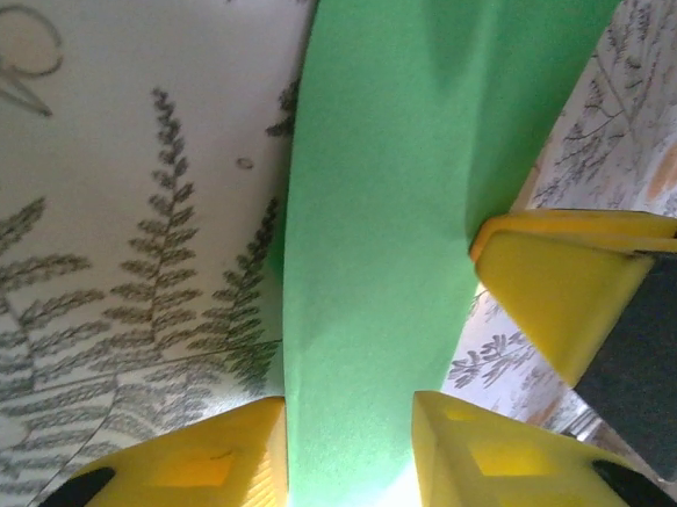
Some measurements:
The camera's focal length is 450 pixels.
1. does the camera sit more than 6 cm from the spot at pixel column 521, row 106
Yep.
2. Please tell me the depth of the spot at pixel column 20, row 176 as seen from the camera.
Roughly 5.7 cm.
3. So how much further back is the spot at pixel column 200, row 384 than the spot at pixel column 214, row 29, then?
Roughly 2.9 cm.
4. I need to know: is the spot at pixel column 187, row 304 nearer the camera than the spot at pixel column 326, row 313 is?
Yep.
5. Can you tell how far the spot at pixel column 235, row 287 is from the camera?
Roughly 8.8 cm.
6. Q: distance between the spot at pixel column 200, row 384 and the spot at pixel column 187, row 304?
Roughly 2.1 cm.
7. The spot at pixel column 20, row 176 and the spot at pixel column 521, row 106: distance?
Roughly 11.8 cm.
